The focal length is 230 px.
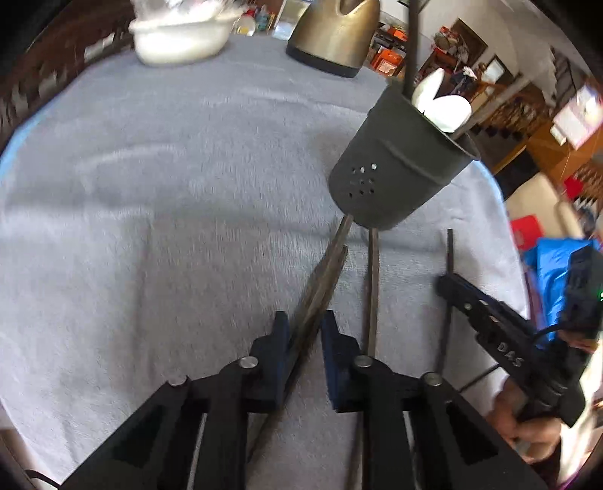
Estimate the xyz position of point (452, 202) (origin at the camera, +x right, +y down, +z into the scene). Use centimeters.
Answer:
(18.9, -7.1, 23.9)

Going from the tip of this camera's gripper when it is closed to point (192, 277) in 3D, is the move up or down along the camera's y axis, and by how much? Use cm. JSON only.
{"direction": "up", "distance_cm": 2.5}

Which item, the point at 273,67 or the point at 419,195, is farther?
the point at 273,67

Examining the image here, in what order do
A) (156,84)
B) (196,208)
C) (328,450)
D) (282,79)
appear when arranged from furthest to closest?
(282,79), (156,84), (196,208), (328,450)

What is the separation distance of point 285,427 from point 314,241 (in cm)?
11.0

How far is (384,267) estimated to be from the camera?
15.6 cm

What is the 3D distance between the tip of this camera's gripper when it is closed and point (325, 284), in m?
0.025

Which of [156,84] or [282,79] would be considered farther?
[282,79]

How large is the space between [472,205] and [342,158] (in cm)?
24.8

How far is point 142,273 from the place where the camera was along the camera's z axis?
10.1 cm

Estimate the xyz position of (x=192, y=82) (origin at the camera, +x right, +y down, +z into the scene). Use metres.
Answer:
(-0.117, -0.191, 0.176)

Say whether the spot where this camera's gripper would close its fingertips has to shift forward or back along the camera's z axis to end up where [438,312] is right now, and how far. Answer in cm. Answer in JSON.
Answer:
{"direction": "forward", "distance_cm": 2.9}

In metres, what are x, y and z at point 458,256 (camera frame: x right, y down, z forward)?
(0.162, -0.003, 0.199)

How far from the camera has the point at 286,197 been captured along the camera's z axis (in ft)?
0.494

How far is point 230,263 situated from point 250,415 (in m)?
0.081

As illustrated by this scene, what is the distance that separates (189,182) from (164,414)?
129 millimetres

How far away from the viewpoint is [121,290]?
93 millimetres

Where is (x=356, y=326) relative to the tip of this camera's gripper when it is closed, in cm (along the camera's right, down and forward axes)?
(3.3, 0.5, 0.1)

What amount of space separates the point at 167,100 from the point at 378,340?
10.54 inches

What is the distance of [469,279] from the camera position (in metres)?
0.193

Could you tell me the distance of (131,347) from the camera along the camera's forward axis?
0.085 metres

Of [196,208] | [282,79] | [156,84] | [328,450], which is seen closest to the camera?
[328,450]

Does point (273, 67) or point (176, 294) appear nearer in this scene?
point (176, 294)

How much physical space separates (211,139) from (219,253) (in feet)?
0.316

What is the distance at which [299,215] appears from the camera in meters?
0.148

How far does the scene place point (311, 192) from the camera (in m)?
0.160

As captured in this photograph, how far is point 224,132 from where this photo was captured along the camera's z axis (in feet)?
0.517
